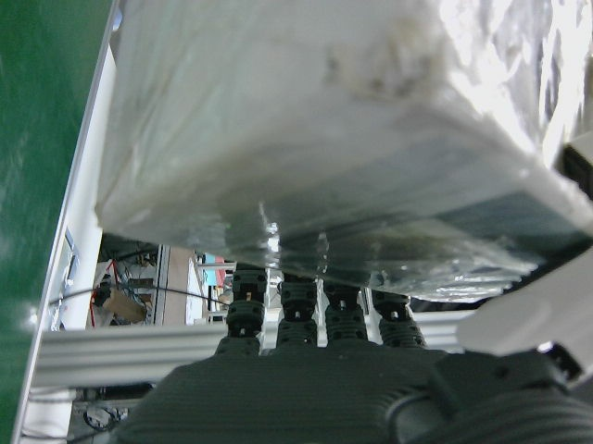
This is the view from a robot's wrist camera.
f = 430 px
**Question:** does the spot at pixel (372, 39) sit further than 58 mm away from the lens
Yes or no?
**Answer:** yes

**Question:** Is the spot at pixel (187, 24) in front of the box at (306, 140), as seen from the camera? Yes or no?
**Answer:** no

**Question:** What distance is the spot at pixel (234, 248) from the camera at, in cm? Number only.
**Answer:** 12.3

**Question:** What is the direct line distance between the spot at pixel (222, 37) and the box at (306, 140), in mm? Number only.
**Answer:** 34

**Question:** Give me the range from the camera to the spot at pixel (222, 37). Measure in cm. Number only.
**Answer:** 9.3

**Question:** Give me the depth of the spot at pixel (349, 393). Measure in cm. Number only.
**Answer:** 8.4

